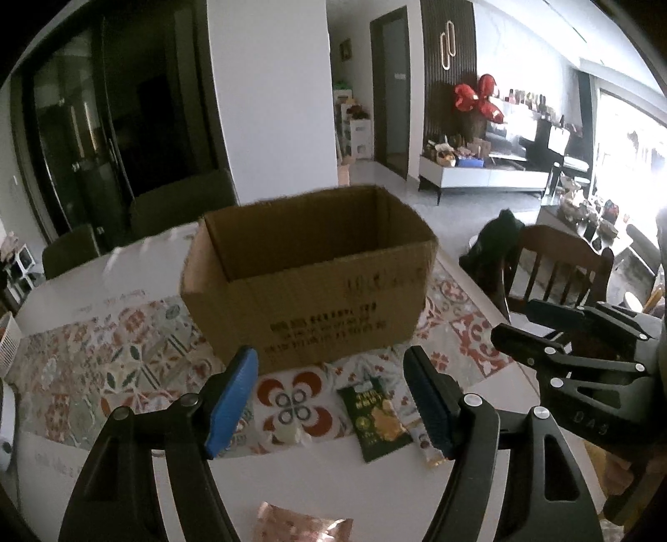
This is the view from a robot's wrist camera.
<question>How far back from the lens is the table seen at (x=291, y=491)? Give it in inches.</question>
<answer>7.4 inches</answer>
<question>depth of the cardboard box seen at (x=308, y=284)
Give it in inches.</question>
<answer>8.0 inches</answer>
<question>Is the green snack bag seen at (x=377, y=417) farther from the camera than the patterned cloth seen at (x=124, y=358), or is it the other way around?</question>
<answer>the patterned cloth</answer>
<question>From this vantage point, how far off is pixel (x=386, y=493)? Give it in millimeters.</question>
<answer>181 millimeters</answer>
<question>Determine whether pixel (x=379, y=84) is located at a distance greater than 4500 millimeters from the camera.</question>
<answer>no</answer>
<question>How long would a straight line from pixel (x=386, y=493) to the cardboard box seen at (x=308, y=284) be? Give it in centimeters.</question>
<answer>21.4 centimeters</answer>
